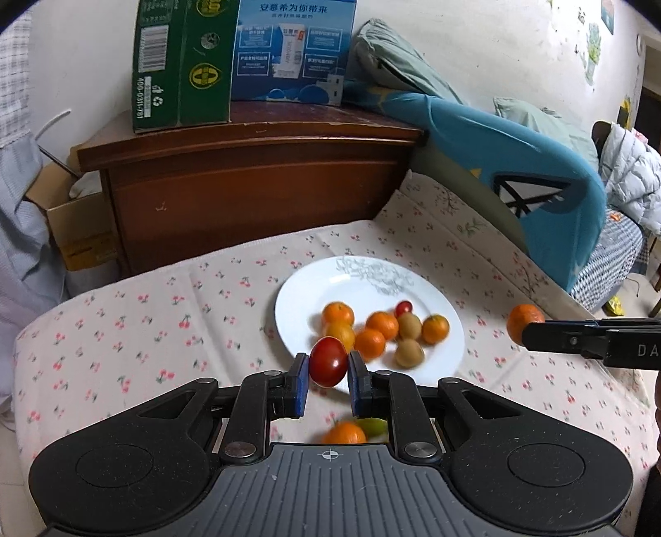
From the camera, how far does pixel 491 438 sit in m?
0.058

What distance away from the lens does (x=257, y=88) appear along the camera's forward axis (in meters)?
0.503

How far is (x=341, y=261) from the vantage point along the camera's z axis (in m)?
0.386

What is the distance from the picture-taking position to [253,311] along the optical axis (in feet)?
1.042

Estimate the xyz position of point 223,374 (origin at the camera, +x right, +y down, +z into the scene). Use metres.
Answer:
(-0.096, 0.079, 0.254)

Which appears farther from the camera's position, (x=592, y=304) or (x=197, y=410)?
(x=592, y=304)

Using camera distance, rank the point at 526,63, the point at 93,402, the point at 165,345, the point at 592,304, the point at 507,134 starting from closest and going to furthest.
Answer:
the point at 93,402 < the point at 165,345 < the point at 507,134 < the point at 592,304 < the point at 526,63

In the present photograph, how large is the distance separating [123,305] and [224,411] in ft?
0.926

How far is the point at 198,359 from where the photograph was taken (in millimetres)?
260

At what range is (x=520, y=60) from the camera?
844 millimetres

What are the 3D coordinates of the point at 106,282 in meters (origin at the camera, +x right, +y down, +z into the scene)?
(-0.412, -0.006, 0.456)

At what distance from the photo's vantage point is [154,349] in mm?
258

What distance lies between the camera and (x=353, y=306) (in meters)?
0.340

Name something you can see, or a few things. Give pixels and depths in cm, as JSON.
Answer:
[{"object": "round white ceramic plate", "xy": [360, 281], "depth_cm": 37.5}, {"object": "glossy red cherry tomato", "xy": [327, 362], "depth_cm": 13.9}]

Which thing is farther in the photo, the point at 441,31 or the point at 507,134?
the point at 441,31

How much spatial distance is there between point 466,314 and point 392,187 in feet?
0.821

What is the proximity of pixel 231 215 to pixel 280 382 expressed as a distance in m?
0.333

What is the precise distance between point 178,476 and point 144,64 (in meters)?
0.357
